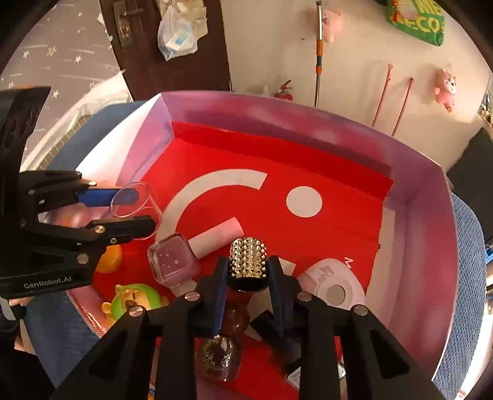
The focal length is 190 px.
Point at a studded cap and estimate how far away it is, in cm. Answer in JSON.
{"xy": [248, 263], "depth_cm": 10.3}
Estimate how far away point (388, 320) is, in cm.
10.4
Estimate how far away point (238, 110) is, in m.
0.165
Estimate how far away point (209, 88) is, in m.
1.059
